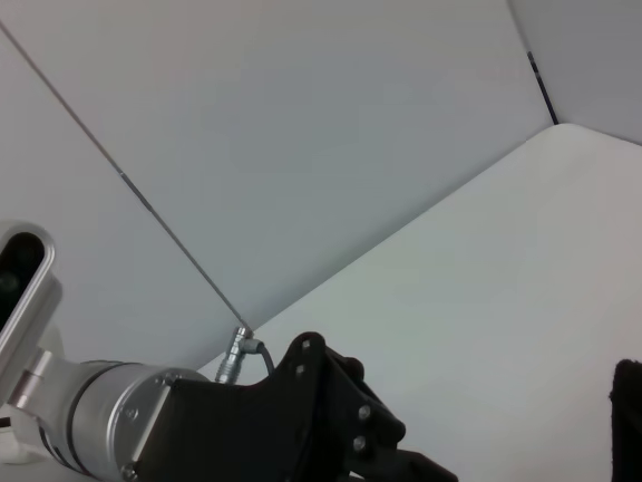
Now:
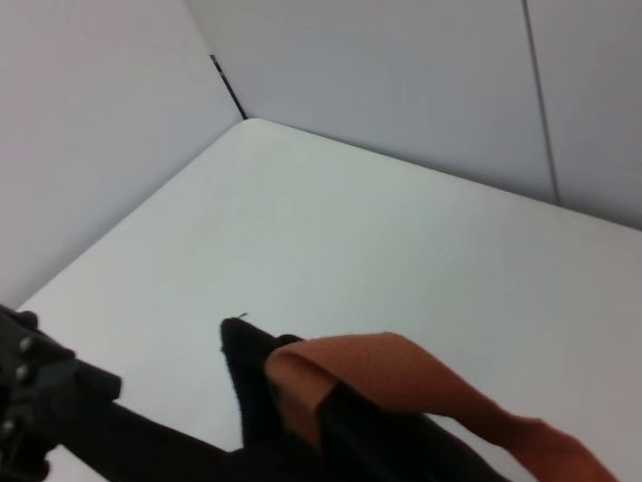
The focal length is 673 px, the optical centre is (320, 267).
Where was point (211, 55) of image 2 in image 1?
[528, 54]
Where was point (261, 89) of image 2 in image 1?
[581, 92]
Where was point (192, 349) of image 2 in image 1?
[471, 366]
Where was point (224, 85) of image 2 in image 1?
[538, 87]
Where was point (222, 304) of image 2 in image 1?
[509, 323]
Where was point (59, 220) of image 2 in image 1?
[355, 215]
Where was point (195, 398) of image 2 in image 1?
[470, 420]
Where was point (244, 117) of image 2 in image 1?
[555, 122]
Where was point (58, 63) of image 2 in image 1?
[375, 63]
